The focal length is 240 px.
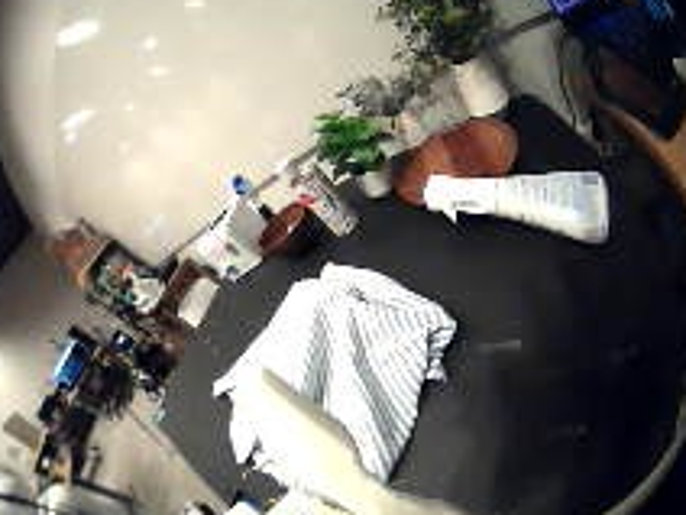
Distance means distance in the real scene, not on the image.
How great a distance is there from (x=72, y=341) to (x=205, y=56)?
5.719m

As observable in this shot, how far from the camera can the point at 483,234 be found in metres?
0.371

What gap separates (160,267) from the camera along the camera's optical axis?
73.53 inches

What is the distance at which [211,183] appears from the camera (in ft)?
3.218

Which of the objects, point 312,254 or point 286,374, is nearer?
point 286,374

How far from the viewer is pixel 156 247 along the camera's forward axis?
159.2 cm

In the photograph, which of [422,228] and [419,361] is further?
[422,228]

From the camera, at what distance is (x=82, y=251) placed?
1.455 metres

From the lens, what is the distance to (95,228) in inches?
63.65

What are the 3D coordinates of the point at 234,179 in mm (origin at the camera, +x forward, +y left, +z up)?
(669, 323, 236)

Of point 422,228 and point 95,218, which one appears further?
point 95,218

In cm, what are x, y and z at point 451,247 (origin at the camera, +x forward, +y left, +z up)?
(39.8, -17.9, 1.3)

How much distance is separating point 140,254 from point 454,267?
2.448m

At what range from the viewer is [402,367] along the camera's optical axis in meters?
0.283

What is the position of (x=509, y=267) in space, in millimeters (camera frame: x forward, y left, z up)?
(315, -231, -17)

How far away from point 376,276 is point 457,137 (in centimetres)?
36.0

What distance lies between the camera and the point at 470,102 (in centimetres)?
46.6

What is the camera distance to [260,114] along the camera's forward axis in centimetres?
71.2

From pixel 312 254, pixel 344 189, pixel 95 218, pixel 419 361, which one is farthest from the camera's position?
pixel 95 218

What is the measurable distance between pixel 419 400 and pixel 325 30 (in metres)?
0.804

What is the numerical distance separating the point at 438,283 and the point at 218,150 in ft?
3.012

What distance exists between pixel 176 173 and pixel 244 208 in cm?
49.8

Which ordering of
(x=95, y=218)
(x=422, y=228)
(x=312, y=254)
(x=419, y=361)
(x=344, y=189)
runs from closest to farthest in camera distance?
1. (x=419, y=361)
2. (x=422, y=228)
3. (x=312, y=254)
4. (x=344, y=189)
5. (x=95, y=218)
